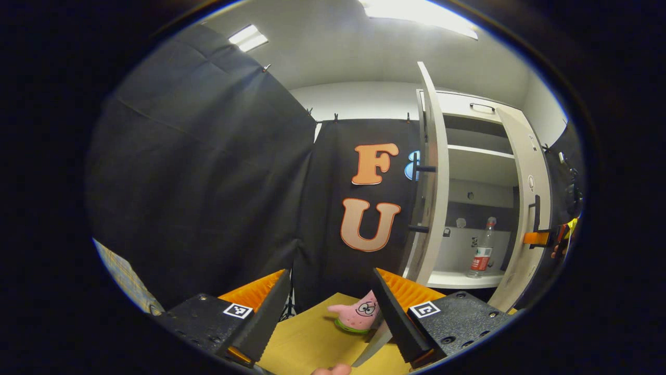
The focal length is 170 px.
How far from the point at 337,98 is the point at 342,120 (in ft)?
3.53

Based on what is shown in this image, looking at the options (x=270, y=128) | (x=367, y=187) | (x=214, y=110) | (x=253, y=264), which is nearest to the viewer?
(x=214, y=110)

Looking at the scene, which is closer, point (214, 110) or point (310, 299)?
point (214, 110)

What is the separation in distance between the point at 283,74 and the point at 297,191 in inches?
105.49

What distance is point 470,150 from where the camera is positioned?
0.40 meters

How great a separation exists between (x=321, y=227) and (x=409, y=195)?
598mm

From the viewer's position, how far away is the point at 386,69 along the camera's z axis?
1.62 meters

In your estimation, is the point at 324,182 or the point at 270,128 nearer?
the point at 270,128

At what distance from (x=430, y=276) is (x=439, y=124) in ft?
0.83

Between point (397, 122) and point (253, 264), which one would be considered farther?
point (397, 122)

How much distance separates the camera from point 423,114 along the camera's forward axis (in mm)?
498

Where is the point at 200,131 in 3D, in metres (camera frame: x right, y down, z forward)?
(-0.514, -0.261, 0.459)

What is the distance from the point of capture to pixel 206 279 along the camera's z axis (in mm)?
424

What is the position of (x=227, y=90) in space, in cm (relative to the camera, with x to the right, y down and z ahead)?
(-49.1, -53.4, 52.8)

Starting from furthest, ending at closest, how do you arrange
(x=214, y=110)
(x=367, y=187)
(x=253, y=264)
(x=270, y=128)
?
(x=367, y=187) > (x=270, y=128) > (x=253, y=264) > (x=214, y=110)

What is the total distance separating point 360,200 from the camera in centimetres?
101.7

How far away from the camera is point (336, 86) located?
2131 millimetres

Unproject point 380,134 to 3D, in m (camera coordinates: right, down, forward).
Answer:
(0.347, -0.451, 1.093)

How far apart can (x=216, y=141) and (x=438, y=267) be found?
1.13m

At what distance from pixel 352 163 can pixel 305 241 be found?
0.67 meters

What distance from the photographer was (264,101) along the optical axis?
0.77 metres

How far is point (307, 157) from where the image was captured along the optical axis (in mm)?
1194

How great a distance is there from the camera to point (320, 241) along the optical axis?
104.7 centimetres
